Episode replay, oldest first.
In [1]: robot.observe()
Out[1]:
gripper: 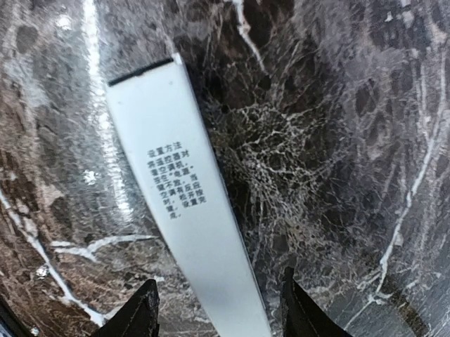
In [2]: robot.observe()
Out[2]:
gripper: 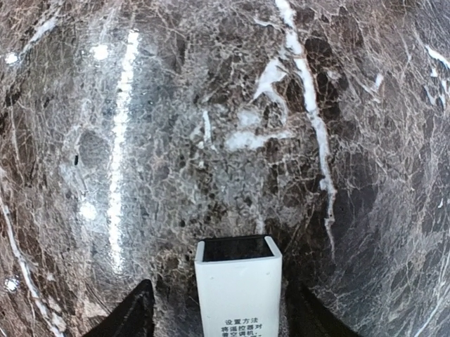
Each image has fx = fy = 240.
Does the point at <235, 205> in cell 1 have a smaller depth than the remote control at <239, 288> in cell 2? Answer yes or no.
no
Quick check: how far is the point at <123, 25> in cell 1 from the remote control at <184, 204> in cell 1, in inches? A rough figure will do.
3
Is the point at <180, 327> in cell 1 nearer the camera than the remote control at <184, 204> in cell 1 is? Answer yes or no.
no
